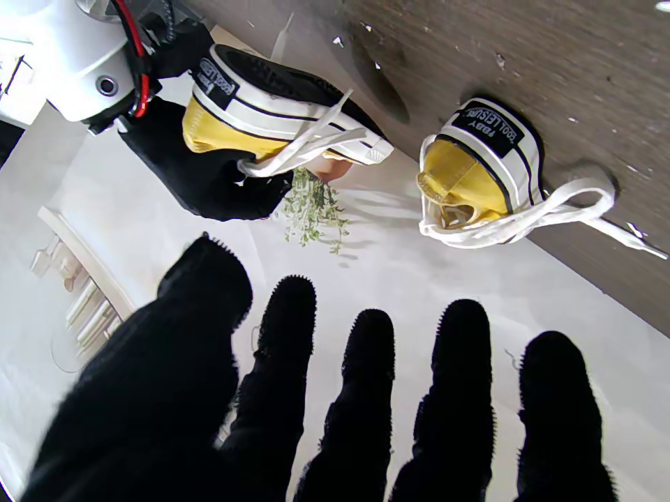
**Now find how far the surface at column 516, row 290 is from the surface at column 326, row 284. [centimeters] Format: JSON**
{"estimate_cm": 27.1}

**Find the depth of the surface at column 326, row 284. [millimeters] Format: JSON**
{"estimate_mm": 598}

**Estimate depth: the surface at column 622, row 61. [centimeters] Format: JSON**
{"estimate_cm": 13.9}

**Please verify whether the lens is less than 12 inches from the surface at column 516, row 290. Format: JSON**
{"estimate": false}

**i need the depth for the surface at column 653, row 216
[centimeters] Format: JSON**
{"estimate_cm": 21.9}

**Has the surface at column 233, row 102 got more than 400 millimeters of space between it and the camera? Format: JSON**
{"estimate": false}

